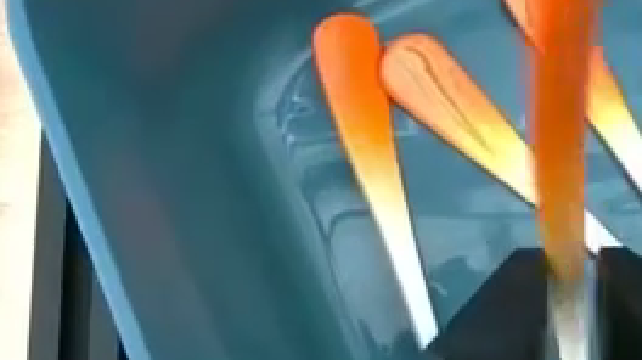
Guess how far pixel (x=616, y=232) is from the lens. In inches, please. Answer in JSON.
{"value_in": 7.2}
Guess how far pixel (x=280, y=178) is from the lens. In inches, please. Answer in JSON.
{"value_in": 7.8}
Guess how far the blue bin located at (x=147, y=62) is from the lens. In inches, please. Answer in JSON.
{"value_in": 6.5}
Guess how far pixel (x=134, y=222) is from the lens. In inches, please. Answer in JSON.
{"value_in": 5.4}
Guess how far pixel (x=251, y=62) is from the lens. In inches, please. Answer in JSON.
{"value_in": 7.8}
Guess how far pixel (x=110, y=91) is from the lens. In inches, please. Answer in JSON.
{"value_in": 5.9}
